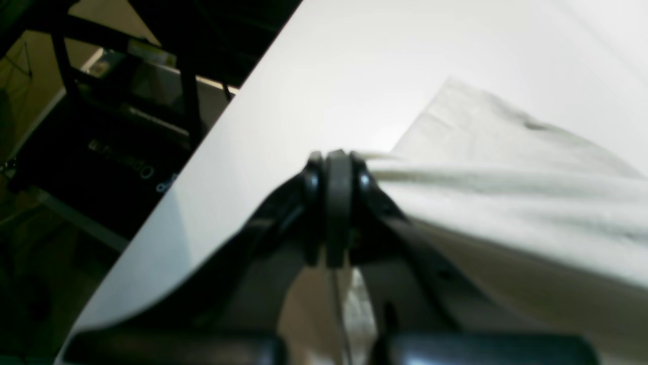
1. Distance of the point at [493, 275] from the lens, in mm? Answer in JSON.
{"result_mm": 180}
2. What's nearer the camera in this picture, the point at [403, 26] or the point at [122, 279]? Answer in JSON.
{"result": "point at [122, 279]"}
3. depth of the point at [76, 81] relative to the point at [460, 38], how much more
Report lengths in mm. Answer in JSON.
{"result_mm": 499}
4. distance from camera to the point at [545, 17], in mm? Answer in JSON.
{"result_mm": 265}
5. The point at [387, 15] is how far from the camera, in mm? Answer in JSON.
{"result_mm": 293}
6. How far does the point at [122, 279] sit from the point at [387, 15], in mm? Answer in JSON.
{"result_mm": 348}
